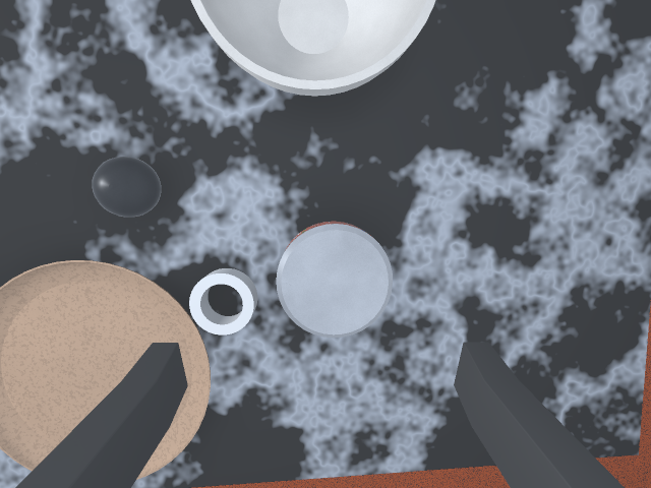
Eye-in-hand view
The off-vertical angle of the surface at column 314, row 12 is 90°.
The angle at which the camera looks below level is 82°.
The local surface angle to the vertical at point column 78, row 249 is 90°.
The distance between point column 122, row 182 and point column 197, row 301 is 9.8 centimetres.
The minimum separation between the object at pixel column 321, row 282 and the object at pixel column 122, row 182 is 9.9 centimetres.
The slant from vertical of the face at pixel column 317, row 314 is 90°.
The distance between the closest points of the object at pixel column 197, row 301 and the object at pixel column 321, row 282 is 2.1 centimetres.
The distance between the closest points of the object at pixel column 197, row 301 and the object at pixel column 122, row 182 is 6.2 centimetres.
